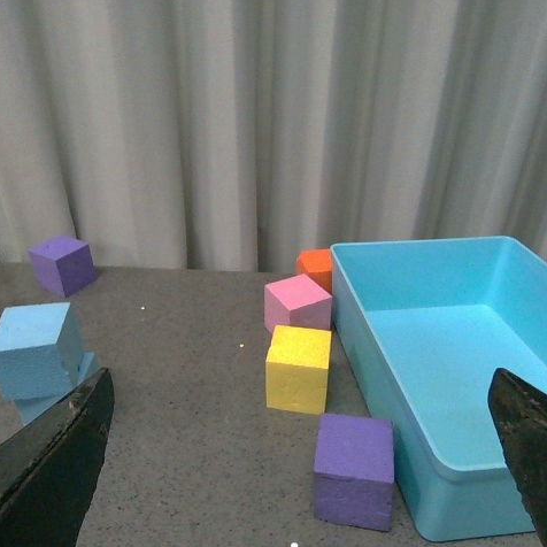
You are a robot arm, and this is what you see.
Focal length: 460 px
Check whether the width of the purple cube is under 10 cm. Yes.
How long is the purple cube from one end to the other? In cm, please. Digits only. 8.2
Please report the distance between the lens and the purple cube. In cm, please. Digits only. 33.7
